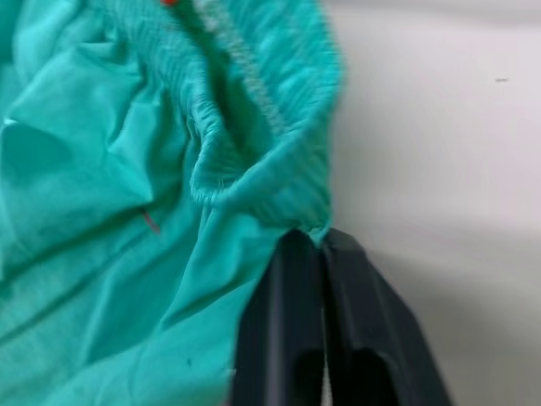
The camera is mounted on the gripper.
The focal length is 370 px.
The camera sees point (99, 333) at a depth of 0.10 meters.
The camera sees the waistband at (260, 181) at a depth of 0.08 meters.
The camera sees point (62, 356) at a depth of 0.10 meters.
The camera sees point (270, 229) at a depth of 0.09 meters.
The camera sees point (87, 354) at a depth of 0.10 meters.
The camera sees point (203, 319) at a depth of 0.10 meters.
